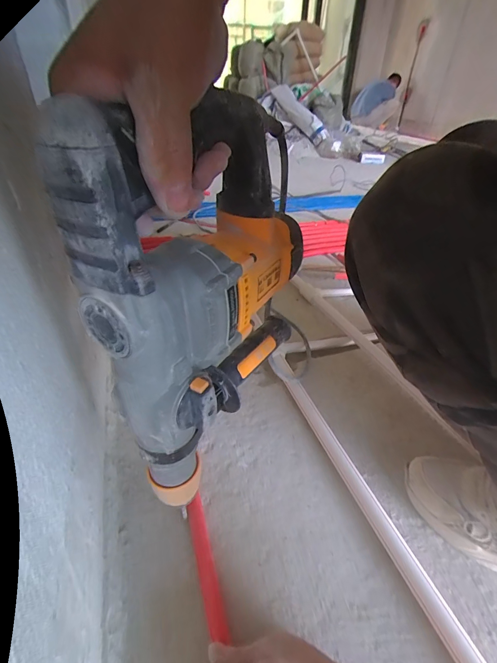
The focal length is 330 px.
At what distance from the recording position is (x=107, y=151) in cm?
14.8

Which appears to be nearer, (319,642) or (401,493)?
(319,642)

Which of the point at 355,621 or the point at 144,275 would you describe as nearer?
the point at 144,275

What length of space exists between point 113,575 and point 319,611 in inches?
9.28

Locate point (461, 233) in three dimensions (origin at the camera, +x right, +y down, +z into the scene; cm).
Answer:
(13.9, -6.4, 21.7)

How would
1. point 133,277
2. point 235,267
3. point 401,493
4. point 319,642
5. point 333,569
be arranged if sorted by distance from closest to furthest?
point 133,277 < point 235,267 < point 319,642 < point 333,569 < point 401,493

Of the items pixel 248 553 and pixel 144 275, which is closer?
pixel 144 275

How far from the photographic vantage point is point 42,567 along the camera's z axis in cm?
21.9

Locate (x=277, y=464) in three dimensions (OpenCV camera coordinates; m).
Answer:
(0.045, 0.205, 0.511)

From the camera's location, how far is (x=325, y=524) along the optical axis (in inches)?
17.26

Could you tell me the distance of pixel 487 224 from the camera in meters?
0.21

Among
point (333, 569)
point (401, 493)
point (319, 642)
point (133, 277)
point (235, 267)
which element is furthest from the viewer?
point (401, 493)

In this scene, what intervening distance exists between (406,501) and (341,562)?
5.12 inches

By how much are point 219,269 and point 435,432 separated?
0.50m

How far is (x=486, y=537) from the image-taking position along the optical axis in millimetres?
388

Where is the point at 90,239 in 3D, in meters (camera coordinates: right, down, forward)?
(-0.081, -0.047, 0.170)

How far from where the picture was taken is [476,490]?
42.2 centimetres

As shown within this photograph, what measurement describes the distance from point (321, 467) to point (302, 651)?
0.769 ft

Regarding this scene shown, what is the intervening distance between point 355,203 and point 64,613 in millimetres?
1780

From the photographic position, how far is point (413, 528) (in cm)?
43.7

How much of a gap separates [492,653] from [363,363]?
1.491 feet

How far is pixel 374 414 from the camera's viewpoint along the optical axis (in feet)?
1.94

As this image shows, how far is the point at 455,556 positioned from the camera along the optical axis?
1.350ft
